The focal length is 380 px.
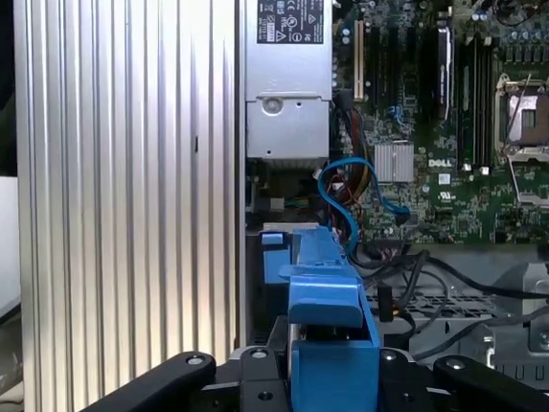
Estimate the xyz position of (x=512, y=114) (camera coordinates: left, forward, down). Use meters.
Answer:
(-0.269, 0.420, -0.104)

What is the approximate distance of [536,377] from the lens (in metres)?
0.348

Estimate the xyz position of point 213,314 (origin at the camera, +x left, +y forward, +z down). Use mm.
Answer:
(73, 453, 130)

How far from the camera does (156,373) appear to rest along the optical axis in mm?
105

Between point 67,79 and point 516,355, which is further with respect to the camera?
point 67,79

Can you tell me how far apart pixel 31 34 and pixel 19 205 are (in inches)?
8.11

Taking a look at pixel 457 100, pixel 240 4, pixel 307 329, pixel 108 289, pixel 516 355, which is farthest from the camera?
pixel 108 289

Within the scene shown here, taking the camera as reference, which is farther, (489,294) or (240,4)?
(489,294)

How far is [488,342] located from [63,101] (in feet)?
1.679

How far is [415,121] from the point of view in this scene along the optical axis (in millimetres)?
425

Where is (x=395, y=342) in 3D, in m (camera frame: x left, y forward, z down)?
(-0.114, 0.350, 0.128)

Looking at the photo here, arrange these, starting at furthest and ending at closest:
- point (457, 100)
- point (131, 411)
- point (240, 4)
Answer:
point (457, 100) > point (240, 4) > point (131, 411)

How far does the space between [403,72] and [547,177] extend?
0.205 metres

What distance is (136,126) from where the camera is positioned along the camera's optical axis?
1.491ft

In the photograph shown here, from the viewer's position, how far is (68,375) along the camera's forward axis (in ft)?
1.505

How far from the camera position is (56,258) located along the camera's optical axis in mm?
458

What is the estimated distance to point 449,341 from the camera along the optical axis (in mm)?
341

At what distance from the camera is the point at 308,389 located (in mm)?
103

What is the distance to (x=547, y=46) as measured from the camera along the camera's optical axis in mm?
419

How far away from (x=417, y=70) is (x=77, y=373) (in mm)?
536

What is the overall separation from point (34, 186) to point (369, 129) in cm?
40.3

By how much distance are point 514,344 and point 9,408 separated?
0.691m

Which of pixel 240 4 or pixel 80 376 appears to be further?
pixel 80 376
